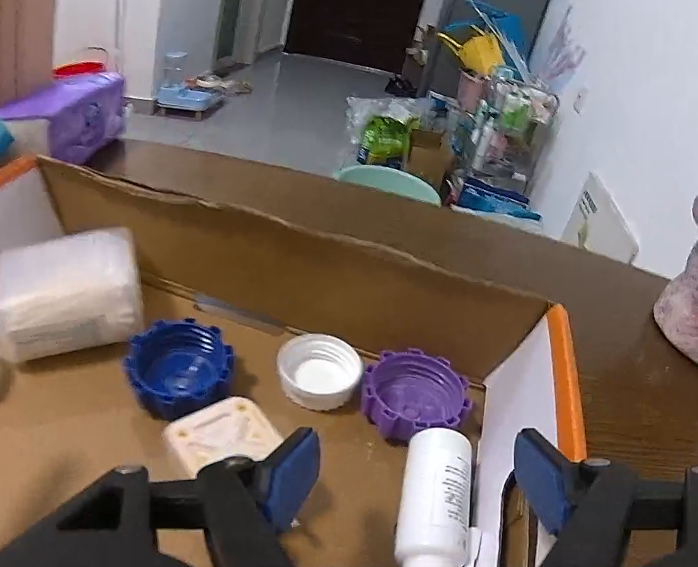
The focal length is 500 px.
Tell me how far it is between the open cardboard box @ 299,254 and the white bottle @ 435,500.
13.5 cm
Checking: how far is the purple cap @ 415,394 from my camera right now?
23.5 cm
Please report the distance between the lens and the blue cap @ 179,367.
23.4 cm
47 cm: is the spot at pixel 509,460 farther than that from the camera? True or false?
false
